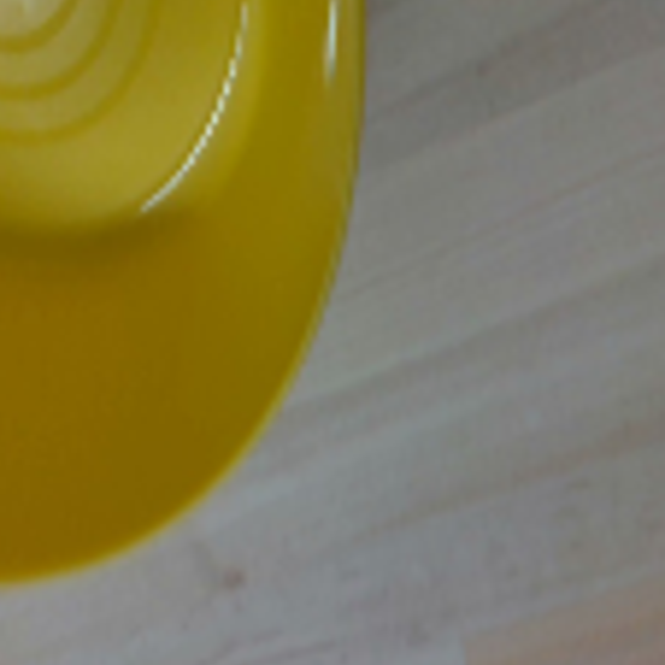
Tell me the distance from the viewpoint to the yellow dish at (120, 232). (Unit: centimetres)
13.8 cm.
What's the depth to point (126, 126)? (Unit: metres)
0.135 m.
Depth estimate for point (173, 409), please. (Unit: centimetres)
11.9 cm.
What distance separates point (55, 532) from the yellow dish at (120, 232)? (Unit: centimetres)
4.5 cm.
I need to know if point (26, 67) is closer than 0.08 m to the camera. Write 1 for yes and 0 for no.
0
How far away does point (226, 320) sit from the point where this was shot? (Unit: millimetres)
120 mm.
